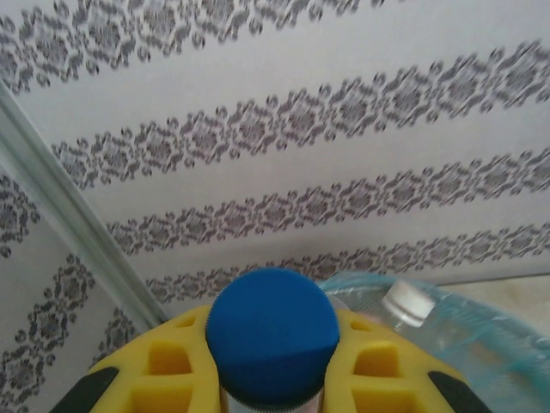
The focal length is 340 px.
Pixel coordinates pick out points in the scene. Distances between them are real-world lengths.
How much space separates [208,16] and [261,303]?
33.2cm

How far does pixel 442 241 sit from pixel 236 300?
51.6cm

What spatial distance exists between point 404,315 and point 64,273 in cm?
43.5

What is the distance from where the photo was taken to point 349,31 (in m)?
0.336

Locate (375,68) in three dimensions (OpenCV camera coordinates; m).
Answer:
(0.114, -0.150, 0.358)

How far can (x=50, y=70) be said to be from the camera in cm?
36.1

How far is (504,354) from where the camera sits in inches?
9.04

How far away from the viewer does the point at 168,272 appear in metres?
0.568

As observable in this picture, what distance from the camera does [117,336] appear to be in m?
0.545

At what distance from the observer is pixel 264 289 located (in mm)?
80

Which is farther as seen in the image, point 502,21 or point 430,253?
point 430,253

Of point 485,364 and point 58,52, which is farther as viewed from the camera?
point 58,52

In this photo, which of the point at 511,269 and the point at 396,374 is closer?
the point at 396,374

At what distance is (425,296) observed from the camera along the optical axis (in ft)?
0.779

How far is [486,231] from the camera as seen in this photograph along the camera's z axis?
0.501m

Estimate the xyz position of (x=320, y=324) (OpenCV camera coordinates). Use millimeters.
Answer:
(11, 26, 76)

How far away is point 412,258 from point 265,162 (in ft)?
0.964
